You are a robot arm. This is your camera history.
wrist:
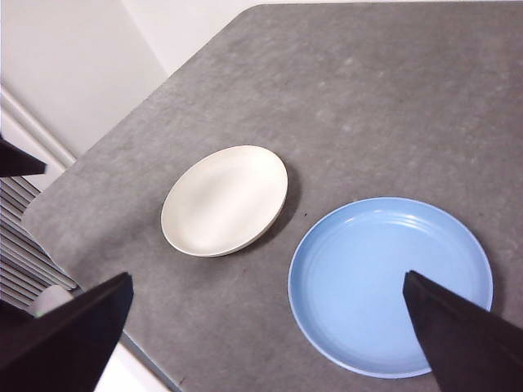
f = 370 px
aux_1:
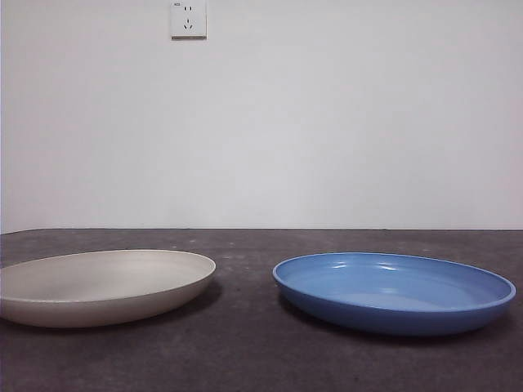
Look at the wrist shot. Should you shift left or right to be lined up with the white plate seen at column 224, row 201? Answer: left
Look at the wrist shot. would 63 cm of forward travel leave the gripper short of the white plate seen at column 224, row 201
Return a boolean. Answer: False
